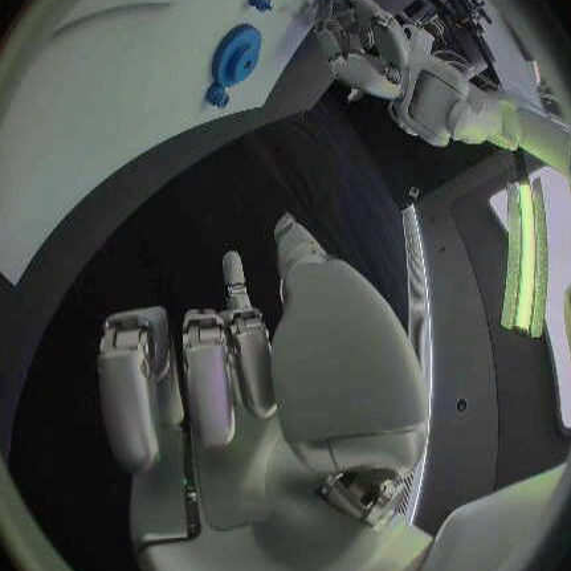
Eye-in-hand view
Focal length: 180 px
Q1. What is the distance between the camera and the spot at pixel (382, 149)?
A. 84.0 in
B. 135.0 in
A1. A. 84.0 in

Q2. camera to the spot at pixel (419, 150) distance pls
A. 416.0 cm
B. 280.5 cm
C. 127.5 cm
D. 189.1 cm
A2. D. 189.1 cm

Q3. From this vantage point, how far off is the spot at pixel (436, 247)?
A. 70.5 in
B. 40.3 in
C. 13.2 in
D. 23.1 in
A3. A. 70.5 in

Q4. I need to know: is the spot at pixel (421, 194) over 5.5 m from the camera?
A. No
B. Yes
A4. A. No

